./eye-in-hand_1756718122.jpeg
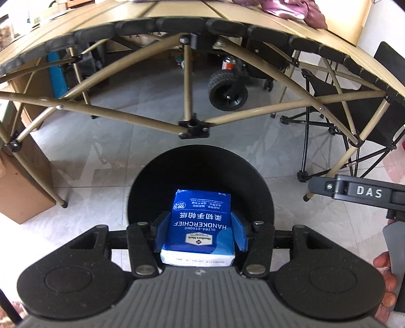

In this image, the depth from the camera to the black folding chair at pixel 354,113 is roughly 462mm.
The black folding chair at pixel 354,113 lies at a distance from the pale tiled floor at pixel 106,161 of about 879mm.
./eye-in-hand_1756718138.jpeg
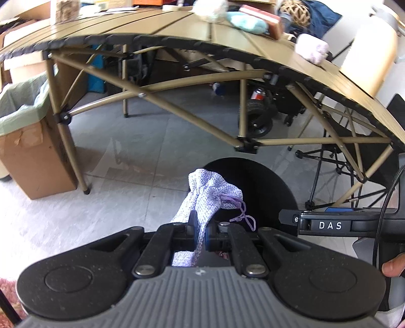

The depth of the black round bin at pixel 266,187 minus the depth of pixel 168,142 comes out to -360mm.
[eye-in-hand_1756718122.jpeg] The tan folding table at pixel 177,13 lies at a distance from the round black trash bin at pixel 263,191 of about 265mm.
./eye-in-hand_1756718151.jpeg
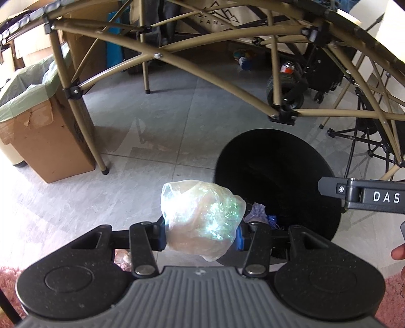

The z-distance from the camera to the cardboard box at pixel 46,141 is 364mm.
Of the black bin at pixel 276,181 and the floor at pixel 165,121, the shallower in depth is the black bin.
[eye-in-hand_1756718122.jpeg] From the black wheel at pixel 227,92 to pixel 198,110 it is 152mm.
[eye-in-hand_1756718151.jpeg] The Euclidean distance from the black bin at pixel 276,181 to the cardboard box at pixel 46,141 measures 582mm.
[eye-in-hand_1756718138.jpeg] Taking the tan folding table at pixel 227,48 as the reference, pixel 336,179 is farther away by 691mm.
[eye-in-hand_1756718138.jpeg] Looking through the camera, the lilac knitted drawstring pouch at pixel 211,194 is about 159mm away.
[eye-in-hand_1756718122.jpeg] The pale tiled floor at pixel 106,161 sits 605mm from the camera.
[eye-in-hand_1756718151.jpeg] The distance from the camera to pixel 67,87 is 271mm.
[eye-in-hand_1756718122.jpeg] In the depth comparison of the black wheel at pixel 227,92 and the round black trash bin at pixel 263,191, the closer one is the round black trash bin.
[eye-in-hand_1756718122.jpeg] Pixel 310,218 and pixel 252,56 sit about 563mm from each other.
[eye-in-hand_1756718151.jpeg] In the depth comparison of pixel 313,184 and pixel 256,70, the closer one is pixel 313,184.
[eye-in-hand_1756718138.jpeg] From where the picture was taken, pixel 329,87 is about 167mm away.
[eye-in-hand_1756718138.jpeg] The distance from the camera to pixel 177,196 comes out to 607mm.
